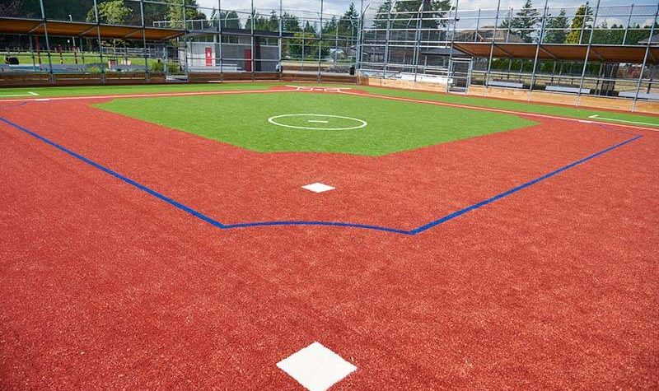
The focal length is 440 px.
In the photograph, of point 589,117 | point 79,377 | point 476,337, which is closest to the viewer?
point 79,377

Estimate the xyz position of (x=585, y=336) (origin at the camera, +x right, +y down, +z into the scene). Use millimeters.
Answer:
(1938, 1067, 3312)

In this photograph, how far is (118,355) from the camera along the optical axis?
2.89 metres

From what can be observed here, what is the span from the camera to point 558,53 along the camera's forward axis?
26781mm

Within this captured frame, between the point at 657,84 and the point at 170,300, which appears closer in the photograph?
the point at 170,300

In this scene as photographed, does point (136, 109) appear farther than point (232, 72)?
No

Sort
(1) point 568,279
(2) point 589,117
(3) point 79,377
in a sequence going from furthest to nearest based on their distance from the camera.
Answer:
(2) point 589,117 > (1) point 568,279 > (3) point 79,377

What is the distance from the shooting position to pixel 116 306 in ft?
11.3

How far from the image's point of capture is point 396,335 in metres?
3.21

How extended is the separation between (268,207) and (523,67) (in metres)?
34.1

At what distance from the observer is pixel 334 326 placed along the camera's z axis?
10.8 feet

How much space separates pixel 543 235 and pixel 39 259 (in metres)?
5.45

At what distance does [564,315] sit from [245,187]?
14.7ft

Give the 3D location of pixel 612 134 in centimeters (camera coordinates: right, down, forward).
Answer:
(879, -189, 1359)

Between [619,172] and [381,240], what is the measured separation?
6471 mm

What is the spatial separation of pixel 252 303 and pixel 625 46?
2573 cm

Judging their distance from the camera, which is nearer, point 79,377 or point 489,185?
point 79,377

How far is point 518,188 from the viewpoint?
717 centimetres

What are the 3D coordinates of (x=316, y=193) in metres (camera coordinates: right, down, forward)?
(-0.19, -0.02, 6.36)

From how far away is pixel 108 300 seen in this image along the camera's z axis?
11.5ft

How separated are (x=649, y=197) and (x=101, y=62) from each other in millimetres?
25260

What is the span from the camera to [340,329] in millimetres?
3250

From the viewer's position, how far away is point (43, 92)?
754 inches
